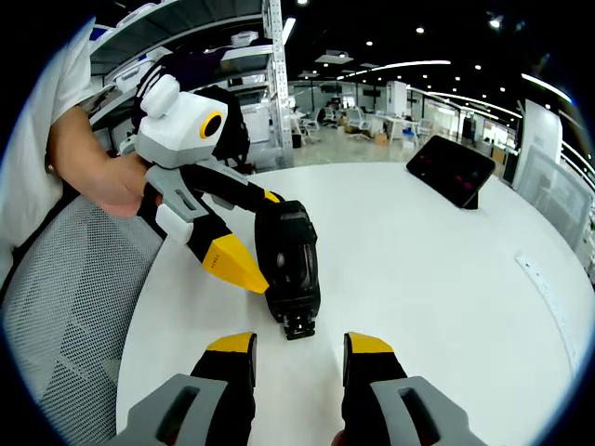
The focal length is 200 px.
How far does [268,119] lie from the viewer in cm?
103.3

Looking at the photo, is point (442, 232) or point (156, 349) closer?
point (156, 349)

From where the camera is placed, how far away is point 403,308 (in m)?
0.169

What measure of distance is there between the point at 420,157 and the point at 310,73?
18.862 ft

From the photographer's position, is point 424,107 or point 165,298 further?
point 424,107

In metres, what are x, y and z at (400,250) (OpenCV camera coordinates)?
(0.131, 0.020, 0.237)

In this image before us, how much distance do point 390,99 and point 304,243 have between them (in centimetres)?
604.9

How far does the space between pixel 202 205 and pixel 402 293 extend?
205 mm

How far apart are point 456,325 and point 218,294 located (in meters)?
0.259

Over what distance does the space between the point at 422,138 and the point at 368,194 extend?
15.457ft

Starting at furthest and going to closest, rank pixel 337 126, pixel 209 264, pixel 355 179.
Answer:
pixel 337 126, pixel 355 179, pixel 209 264

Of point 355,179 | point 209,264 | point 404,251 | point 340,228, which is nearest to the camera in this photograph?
point 209,264

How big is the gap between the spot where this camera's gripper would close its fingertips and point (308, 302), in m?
0.028

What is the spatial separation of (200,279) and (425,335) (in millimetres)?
257

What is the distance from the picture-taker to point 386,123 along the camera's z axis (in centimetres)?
350.6

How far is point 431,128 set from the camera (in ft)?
12.431

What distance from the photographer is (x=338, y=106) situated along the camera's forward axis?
15.056 ft

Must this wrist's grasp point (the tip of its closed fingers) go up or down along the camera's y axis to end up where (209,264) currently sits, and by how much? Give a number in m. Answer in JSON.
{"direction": "up", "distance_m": 0.043}

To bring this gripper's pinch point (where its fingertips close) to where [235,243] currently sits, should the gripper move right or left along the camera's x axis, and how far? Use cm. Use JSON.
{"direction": "left", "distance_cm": 4.8}

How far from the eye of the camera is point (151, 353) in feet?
0.422

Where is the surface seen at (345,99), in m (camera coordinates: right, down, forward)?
(1.287, -3.935, 4.607)

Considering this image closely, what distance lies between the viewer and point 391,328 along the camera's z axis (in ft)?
0.507

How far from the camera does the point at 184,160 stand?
131 mm

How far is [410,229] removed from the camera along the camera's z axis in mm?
269

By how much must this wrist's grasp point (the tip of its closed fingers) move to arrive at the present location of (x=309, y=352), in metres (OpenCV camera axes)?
(0.003, 0.037, 0.020)

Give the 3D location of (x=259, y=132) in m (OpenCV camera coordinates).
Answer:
(-0.252, -0.632, 1.068)

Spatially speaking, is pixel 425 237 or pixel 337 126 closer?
pixel 425 237
